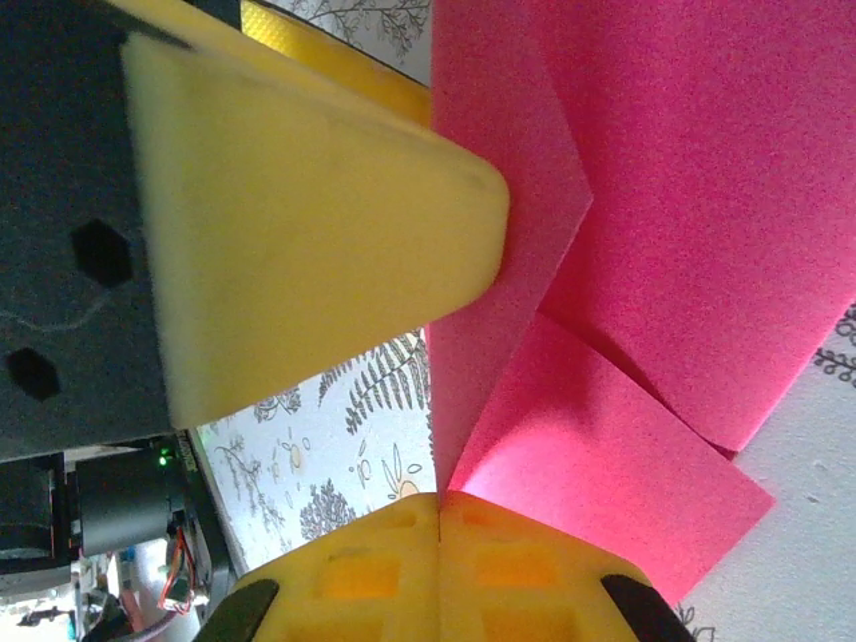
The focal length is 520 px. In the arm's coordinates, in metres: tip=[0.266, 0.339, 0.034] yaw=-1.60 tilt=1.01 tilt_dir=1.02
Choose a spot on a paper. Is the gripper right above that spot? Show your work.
Paper: at (571, 448)
Going straight down, the gripper lands at: (520, 495)
Error right in the picture ~ 0.013 m
Error up in the picture ~ 0.012 m
Picture right, in the arm's axes = (cos(yaw), sin(yaw)) = (cos(-1.60), sin(-1.60)) = (-0.029, -1.000)
Picture up, in the arm's axes = (-sin(yaw), cos(yaw)) = (1.000, -0.029)
Move = error right * picture right + error up * picture up = 0.013 * (-0.029, -1.000) + 0.012 * (1.000, -0.029) = (0.012, -0.013) m
Goal = tip + move = (0.266, 0.339) + (0.012, -0.013) = (0.278, 0.326) m
Distance to move = sqrt(0.012**2 + (-0.013)**2) = 0.018 m
Lined up (within 0.02 m)? 0.018 < 0.02, so yes
